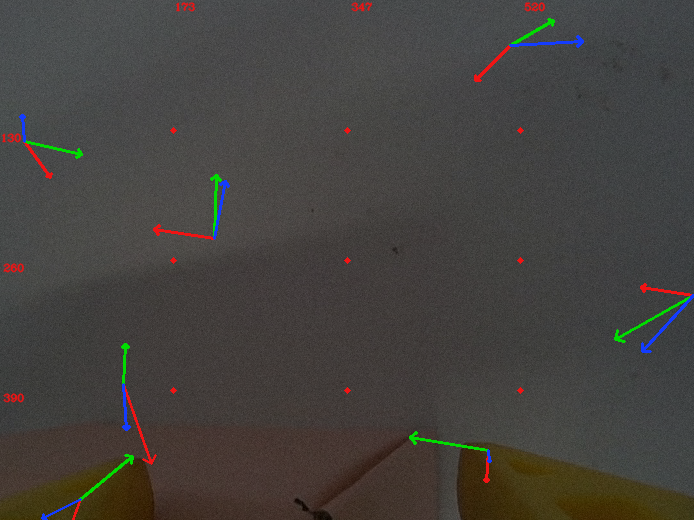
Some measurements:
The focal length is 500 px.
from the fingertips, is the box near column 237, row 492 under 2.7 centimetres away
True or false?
True.
